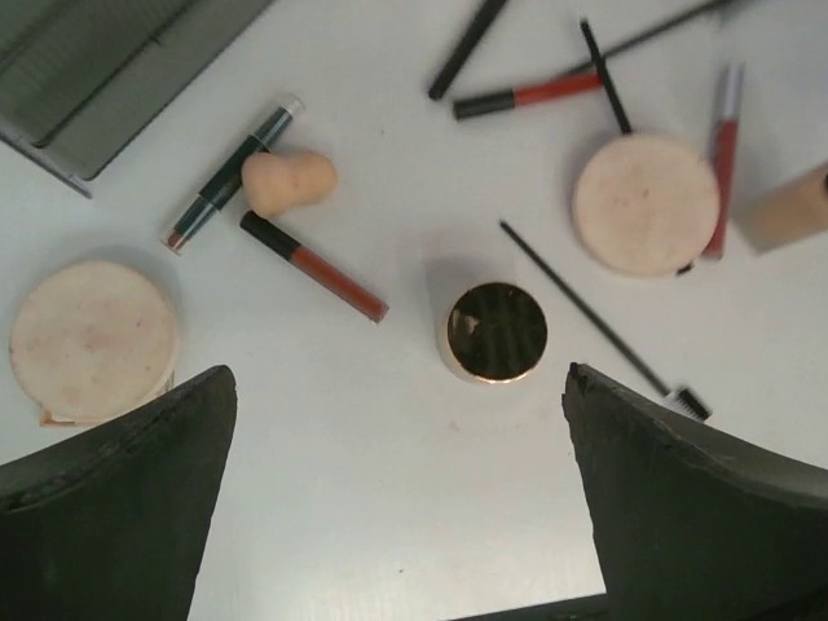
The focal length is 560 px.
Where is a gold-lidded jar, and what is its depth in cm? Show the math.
Pixel: (492, 339)
Endpoints: (440, 333), (546, 333)
Span in pixels = 546 - 440 = 106 px
True span ≈ 5.7 cm
Distance = focal length × true span / span in pixels = 560 × 5.7 / 106 = 30.1 cm
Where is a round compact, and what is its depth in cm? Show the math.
Pixel: (647, 186)
Endpoints: (573, 205), (718, 205)
Span in pixels = 718 - 573 = 145 px
True span ≈ 8.7 cm
Distance = focal length × true span / span in pixels = 560 × 8.7 / 145 = 33.6 cm
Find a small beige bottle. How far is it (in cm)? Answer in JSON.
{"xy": [811, 206], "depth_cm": 30.0}
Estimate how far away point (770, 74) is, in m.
0.378
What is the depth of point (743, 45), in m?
0.381
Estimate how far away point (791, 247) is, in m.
0.361
